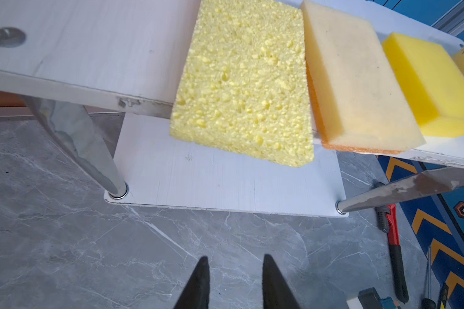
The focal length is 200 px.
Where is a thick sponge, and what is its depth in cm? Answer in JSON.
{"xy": [242, 103], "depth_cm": 10.8}
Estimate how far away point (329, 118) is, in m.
0.128
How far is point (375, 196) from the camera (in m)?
0.385
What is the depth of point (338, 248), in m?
0.489
